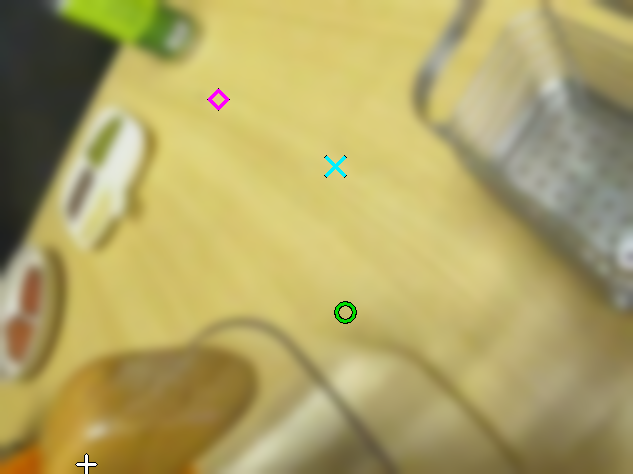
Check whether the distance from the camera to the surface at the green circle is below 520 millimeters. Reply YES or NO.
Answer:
YES
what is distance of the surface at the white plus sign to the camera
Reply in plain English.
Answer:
Depth: 71 millimeters.
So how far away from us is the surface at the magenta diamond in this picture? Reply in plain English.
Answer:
402 millimeters from the camera.
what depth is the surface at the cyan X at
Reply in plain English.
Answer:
Roughly 302 millimeters from the viewpoint.
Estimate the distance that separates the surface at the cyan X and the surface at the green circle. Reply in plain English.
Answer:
Best guess: 101 millimeters.
